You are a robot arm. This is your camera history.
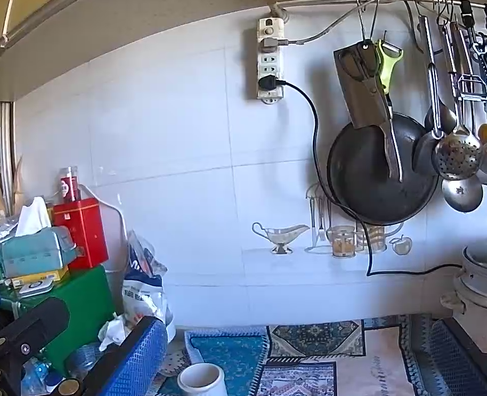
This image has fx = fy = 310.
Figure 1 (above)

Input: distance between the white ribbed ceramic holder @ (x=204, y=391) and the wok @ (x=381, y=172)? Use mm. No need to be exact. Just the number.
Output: 538
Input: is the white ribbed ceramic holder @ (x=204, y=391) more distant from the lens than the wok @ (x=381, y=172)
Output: No
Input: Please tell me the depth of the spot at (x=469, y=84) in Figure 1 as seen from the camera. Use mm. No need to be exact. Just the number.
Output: 472
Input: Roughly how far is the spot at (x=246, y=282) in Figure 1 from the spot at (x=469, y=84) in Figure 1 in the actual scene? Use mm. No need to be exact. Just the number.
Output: 686
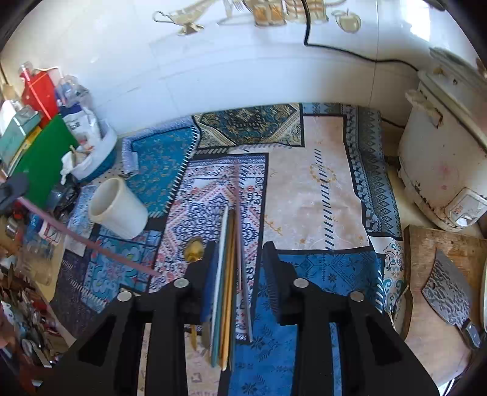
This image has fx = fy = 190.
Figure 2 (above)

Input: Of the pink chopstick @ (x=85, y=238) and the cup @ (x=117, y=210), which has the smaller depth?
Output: cup
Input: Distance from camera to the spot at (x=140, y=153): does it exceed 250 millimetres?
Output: Yes
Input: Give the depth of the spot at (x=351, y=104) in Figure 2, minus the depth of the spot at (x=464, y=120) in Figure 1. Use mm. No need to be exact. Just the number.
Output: -204
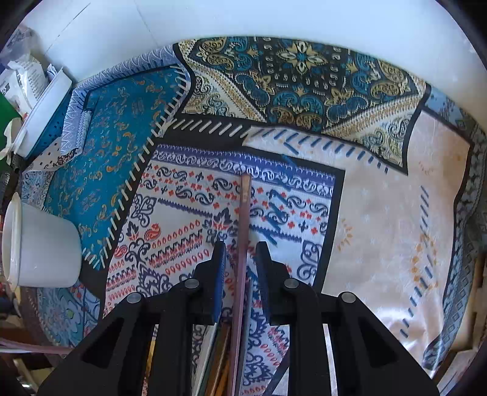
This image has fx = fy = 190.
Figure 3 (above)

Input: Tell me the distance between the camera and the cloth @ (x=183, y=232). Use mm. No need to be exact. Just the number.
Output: 139
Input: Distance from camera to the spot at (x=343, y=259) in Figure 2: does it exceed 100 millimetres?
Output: Yes
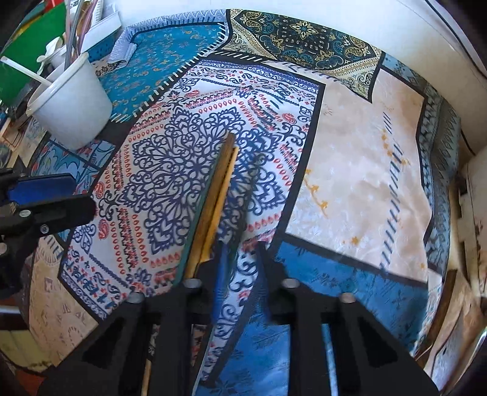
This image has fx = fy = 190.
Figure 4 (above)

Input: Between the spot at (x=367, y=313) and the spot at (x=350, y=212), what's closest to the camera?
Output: spot at (x=367, y=313)
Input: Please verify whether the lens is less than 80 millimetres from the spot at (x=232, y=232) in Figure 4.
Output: No
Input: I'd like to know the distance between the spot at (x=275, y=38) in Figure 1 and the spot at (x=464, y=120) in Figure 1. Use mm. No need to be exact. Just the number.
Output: 428
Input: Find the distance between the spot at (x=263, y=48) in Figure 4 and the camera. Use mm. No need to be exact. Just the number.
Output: 223
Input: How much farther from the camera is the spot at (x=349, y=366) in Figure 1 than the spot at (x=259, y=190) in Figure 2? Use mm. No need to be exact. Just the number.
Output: 292
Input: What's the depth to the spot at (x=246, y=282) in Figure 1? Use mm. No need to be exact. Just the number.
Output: 766
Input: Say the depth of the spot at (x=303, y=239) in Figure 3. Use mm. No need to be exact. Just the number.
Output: 124
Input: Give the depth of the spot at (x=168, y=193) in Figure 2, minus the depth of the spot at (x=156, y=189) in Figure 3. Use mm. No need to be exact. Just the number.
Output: 208
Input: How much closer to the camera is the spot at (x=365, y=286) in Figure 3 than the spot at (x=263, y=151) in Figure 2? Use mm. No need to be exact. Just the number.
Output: 263
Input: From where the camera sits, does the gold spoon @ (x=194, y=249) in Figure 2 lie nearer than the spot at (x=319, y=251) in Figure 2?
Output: No
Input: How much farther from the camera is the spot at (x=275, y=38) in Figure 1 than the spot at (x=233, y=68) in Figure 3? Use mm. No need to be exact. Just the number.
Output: 457
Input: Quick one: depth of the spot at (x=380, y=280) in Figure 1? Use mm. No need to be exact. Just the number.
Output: 672
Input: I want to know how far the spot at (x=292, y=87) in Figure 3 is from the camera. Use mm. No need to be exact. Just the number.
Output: 150
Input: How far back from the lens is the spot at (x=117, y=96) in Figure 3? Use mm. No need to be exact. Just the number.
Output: 219
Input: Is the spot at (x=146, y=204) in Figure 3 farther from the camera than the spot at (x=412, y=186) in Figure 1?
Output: No
